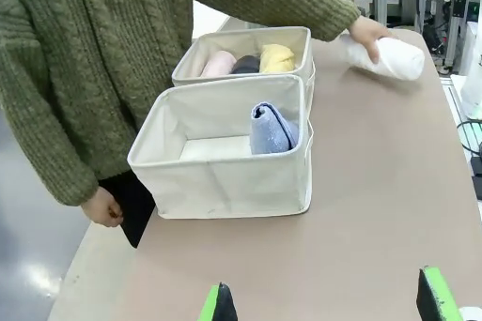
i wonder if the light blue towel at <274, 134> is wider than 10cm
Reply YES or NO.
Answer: NO
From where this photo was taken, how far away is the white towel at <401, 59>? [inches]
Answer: around 28.8in
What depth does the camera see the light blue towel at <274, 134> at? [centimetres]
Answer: around 48.9cm
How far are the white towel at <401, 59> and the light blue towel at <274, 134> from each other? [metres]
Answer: around 0.436m
